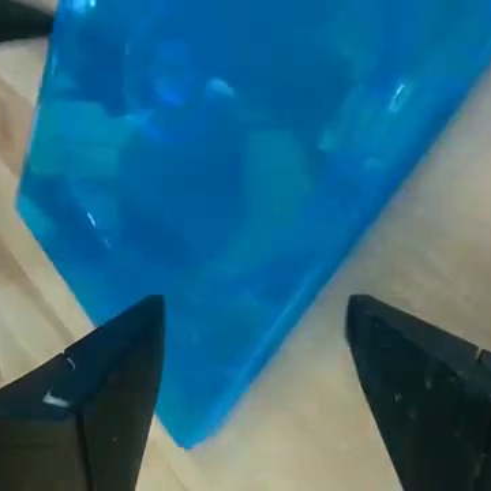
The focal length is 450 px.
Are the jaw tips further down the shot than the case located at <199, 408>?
no
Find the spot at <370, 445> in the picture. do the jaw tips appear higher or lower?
higher
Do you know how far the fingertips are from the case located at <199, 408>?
6.3 cm
